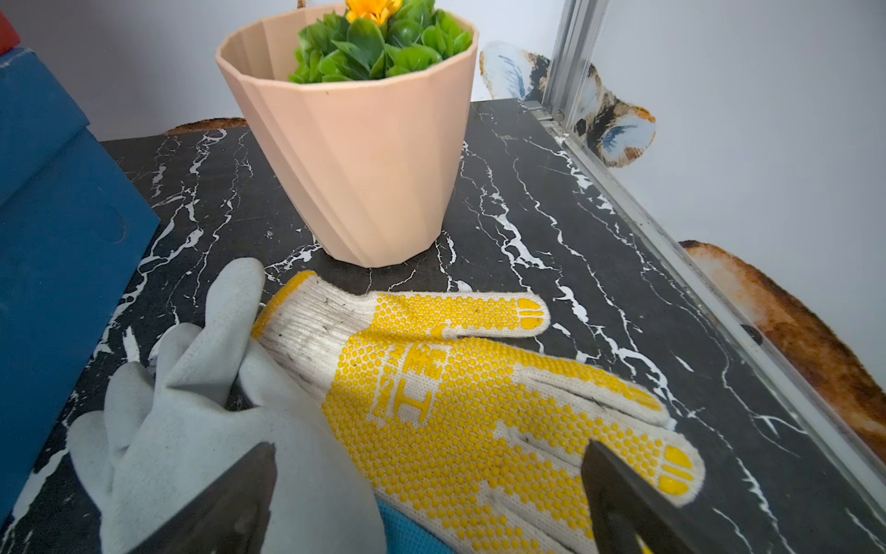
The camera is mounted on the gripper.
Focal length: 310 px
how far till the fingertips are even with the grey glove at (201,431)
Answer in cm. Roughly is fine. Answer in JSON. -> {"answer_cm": 2}
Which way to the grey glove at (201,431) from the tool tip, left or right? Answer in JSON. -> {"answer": "left"}
